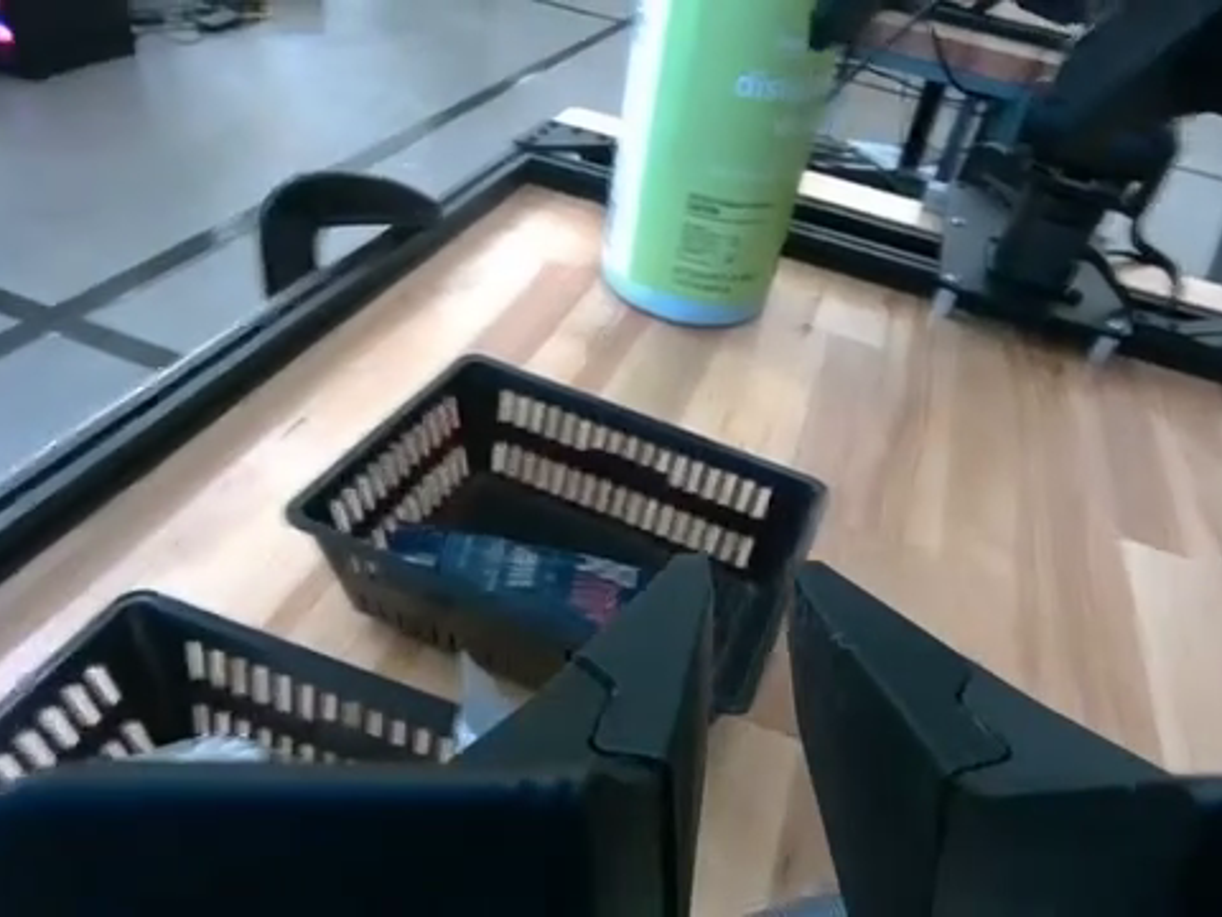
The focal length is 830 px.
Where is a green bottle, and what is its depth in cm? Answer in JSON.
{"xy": [726, 98], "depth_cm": 40.7}
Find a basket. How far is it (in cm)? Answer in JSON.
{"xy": [518, 459], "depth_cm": 34.7}
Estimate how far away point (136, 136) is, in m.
2.524
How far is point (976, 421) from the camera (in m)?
0.459
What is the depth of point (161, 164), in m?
2.404
